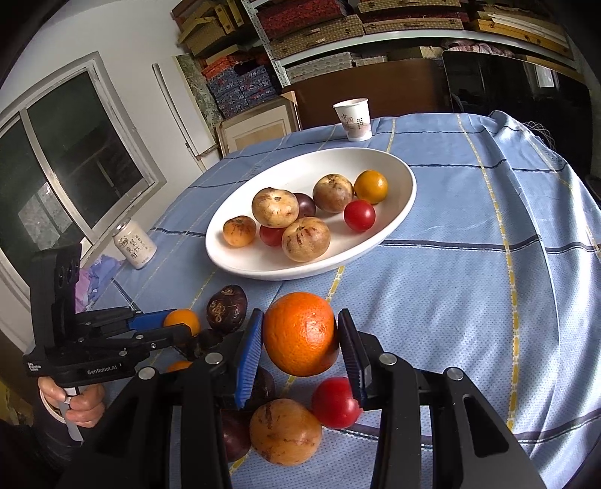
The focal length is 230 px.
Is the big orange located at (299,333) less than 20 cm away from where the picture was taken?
yes
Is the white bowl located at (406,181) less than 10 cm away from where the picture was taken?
no
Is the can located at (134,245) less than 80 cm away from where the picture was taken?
yes
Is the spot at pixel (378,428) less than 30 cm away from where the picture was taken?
yes
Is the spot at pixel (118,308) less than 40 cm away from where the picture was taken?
yes
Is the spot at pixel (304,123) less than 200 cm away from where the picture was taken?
yes
